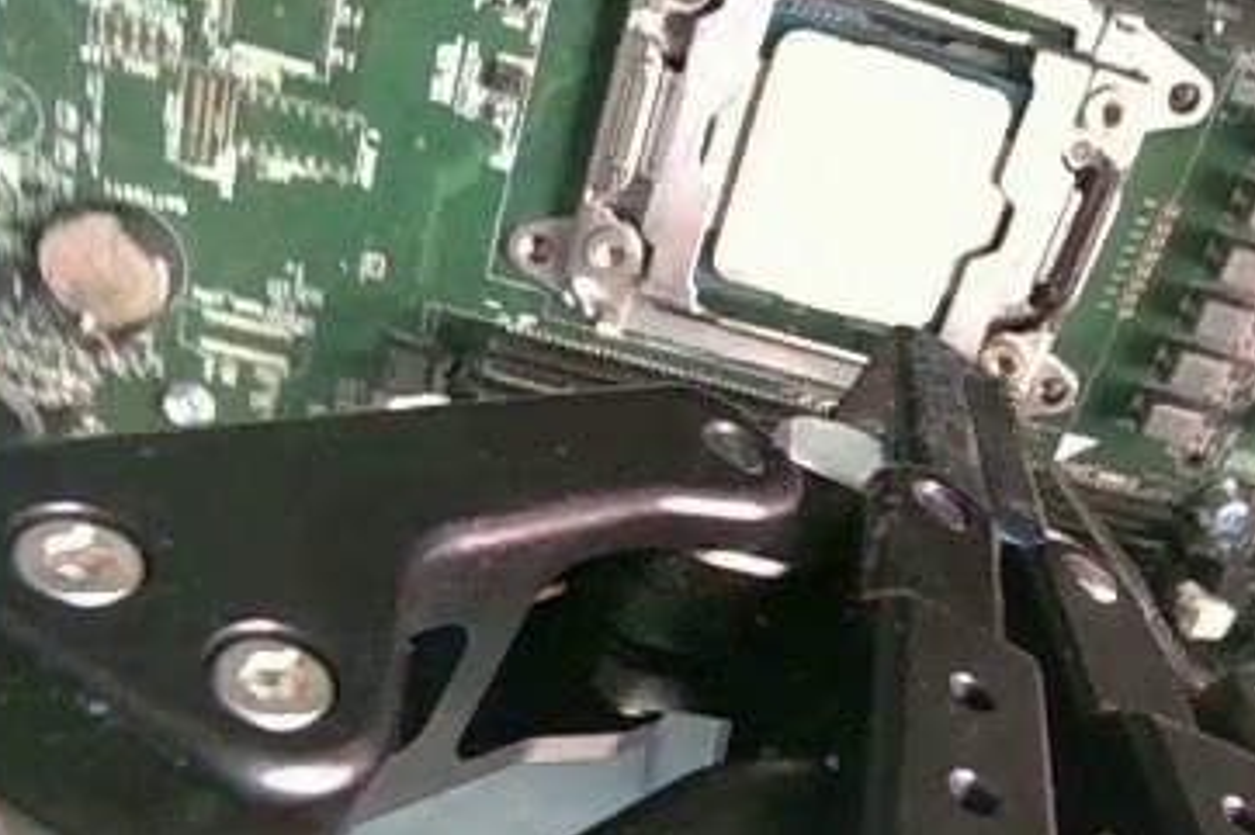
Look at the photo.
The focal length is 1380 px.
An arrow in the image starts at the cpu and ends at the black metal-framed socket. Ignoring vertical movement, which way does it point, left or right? left
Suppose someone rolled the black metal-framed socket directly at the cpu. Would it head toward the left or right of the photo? right
